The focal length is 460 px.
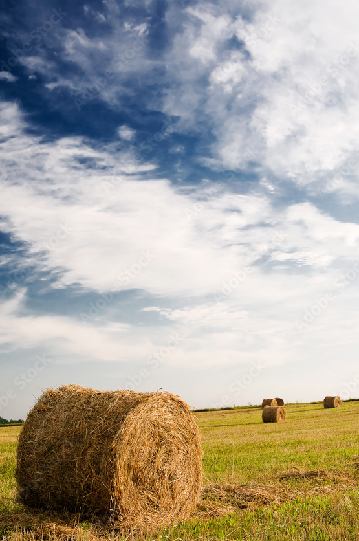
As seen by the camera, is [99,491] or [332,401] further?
[332,401]

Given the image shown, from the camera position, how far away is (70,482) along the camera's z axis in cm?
686

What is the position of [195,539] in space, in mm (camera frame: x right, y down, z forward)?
(178, 3086, 5131)

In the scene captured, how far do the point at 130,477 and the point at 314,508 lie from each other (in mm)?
2624

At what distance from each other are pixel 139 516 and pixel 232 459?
5.73m

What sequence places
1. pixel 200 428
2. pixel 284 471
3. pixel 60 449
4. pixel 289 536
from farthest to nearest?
pixel 200 428 → pixel 284 471 → pixel 60 449 → pixel 289 536

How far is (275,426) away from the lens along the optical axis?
25.8 metres

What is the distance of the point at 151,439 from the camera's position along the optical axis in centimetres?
720

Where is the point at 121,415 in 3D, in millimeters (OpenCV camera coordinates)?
(-872, 2206, 6855)

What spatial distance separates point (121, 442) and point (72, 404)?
50.7 inches

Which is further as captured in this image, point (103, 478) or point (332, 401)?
point (332, 401)

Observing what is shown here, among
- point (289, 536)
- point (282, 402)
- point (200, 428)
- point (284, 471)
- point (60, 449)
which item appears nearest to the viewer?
point (289, 536)

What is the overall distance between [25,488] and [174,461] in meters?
2.55

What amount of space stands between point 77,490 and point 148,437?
1.30 meters

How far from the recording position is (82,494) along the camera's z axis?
673 cm

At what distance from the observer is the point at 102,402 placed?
715 centimetres

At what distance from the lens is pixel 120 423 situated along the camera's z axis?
6.72m

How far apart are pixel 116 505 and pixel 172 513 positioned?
113 cm

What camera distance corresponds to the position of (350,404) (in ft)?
145

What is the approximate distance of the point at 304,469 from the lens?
1004cm

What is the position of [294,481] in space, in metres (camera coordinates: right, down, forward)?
(2.22, 4.10, 8.74)

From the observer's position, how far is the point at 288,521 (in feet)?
18.3
